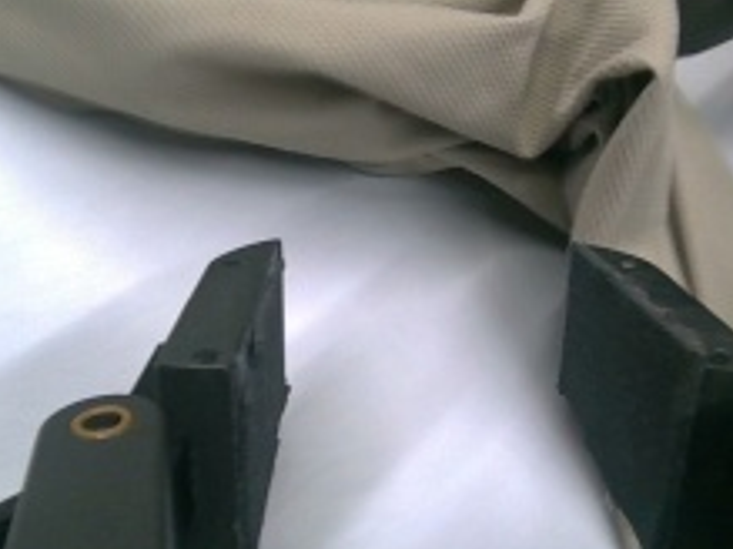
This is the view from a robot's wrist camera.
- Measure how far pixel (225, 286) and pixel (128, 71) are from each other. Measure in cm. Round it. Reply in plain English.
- The distance is about 7 cm.
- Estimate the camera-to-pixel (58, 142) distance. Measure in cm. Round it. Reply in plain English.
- Close to 15 cm.
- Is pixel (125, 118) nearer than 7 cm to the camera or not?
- No
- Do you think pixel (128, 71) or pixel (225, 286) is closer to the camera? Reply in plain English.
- Pixel (225, 286) is nearer.
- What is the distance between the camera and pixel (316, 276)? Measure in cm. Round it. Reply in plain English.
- I'd say 15 cm.
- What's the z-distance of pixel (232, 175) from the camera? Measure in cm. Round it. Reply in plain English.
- About 16 cm from the camera.
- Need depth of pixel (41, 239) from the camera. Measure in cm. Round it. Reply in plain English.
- Pixel (41, 239) sits about 14 cm away.
